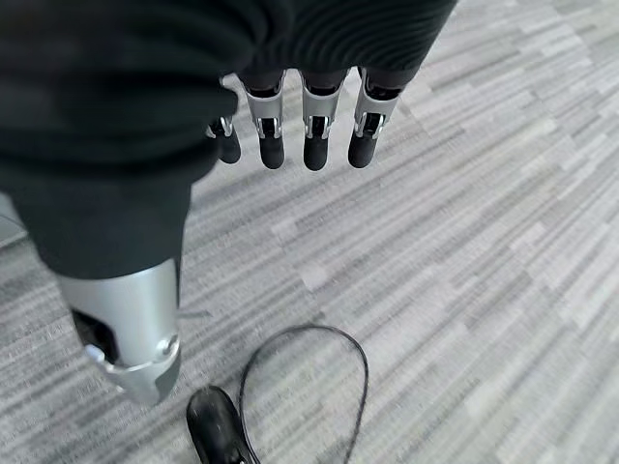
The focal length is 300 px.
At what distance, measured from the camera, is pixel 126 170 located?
0.176 feet

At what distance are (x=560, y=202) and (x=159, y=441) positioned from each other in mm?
1002

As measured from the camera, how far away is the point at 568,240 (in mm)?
728

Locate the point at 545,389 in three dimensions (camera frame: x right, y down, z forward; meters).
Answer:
(0.490, 0.278, 0.586)

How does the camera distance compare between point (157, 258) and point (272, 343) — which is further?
point (272, 343)

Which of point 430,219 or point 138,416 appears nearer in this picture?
point 138,416

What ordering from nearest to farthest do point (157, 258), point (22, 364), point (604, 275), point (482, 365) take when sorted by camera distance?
point (157, 258) → point (22, 364) → point (482, 365) → point (604, 275)

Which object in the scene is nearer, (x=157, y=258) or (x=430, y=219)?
(x=157, y=258)

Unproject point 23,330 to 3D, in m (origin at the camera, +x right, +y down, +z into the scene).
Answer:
(-0.375, 0.118, 0.424)

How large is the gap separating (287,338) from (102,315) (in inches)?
18.30

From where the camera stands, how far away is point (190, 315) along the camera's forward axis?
48.5 cm

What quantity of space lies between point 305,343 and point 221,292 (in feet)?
0.54

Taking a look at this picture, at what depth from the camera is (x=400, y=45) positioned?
0.08m

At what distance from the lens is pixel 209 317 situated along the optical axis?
490mm

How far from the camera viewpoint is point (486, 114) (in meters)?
0.81

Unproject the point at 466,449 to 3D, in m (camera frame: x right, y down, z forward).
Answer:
(0.298, 0.349, 0.521)

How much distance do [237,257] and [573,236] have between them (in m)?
0.81

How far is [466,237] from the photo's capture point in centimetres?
66.3

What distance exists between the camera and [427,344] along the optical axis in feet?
1.85

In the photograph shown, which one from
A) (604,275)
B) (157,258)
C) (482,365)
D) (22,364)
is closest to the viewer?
(157,258)

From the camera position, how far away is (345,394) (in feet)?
1.66

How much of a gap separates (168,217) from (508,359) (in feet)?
2.37

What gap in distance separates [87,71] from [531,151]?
3.369ft
